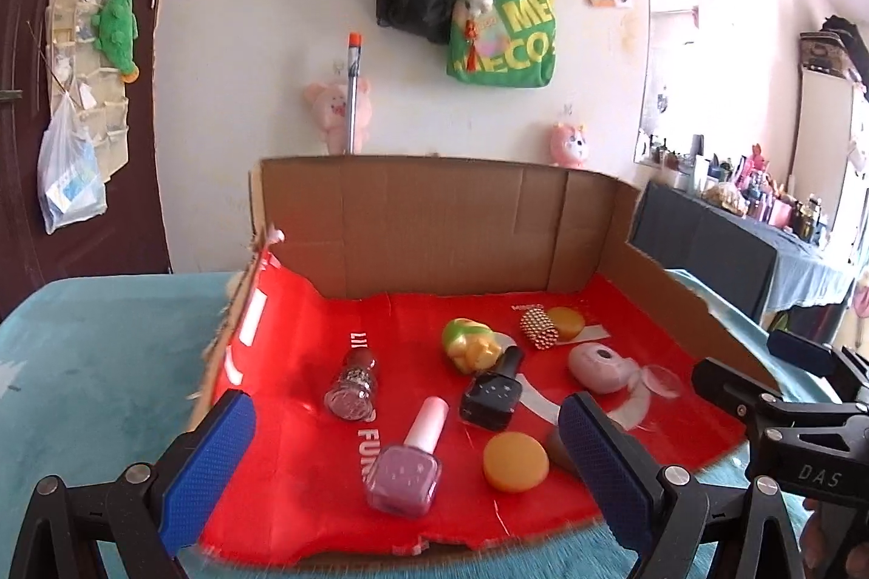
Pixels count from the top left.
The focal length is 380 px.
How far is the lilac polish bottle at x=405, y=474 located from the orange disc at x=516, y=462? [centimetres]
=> 6.1 centimetres
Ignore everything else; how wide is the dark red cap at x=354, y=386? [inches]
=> 1.1 inches
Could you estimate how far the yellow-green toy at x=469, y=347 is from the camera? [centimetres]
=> 25.4 centimetres
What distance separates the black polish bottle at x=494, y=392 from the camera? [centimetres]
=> 22.4 centimetres
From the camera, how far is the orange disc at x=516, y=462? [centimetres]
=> 18.2 centimetres
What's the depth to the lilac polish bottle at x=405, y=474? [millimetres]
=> 173 millimetres
